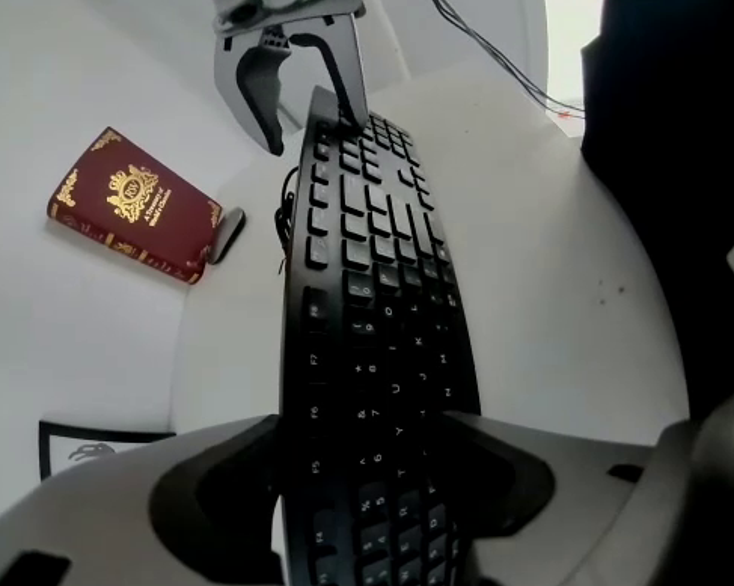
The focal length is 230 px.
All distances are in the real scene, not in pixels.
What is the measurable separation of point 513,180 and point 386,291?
0.177 m

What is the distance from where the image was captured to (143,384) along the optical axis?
244 millimetres

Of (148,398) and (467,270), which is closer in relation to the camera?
(467,270)

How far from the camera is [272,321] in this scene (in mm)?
239

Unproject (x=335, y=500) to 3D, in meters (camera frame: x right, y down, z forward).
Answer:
(-0.012, 0.092, 0.078)

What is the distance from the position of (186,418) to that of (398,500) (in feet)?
1.082

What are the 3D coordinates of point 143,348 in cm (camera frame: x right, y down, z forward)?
(-35.1, 8.8, 26.0)

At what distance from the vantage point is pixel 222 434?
0.062m

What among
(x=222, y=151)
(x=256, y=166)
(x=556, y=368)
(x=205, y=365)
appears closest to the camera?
(x=556, y=368)

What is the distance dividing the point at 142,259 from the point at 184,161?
267 mm

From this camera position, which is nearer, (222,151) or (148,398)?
(148,398)

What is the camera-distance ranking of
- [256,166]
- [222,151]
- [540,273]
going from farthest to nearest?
[222,151] → [256,166] → [540,273]

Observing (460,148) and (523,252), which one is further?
(460,148)

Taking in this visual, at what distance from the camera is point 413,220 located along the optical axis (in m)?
0.151

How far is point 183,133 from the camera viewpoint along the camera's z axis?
0.369 m

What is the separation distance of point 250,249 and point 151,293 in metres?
0.202

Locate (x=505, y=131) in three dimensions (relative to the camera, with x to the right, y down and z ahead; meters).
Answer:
(0.158, -0.181, 0.207)

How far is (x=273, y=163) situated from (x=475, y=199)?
37.5cm

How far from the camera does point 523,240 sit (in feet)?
0.540

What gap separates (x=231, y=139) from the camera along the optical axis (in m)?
0.517

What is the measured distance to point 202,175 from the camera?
42.1cm

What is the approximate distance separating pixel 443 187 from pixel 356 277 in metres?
0.159

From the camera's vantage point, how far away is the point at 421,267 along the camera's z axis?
14.1cm
